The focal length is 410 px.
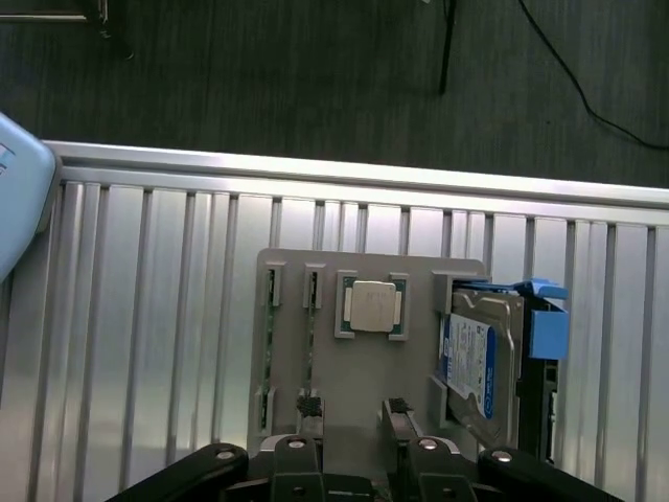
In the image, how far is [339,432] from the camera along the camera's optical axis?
14.47 inches

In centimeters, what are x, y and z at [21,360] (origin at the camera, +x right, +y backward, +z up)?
(-28.2, -36.7, -9.4)

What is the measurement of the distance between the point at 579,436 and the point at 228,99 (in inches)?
46.50

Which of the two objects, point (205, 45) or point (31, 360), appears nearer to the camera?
point (31, 360)

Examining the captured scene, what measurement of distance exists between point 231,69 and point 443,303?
3.729 feet

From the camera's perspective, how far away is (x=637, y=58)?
1.307 meters

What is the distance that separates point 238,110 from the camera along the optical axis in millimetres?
1218

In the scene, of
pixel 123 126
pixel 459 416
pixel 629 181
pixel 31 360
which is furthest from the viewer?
pixel 629 181

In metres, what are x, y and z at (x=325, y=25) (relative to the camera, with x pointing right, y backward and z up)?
(-0.025, -1.252, 0.706)

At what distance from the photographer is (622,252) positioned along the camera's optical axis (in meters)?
0.392

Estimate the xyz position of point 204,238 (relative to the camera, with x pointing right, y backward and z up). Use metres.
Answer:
(-0.119, -0.379, 0.016)

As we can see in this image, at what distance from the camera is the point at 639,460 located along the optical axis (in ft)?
1.265

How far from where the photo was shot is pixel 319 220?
0.385 metres

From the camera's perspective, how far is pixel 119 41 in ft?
3.785

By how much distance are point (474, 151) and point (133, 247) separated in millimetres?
1112

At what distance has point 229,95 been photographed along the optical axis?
121.9 cm

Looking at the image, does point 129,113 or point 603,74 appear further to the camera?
point 603,74

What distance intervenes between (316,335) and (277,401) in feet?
0.222

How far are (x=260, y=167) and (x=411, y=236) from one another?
0.154 m

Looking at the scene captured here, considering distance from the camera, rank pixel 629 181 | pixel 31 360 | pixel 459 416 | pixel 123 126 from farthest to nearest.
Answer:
pixel 629 181 > pixel 123 126 > pixel 31 360 > pixel 459 416

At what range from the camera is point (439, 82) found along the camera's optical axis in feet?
4.133

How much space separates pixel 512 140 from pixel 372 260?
3.559 feet

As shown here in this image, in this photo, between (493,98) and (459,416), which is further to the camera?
(493,98)
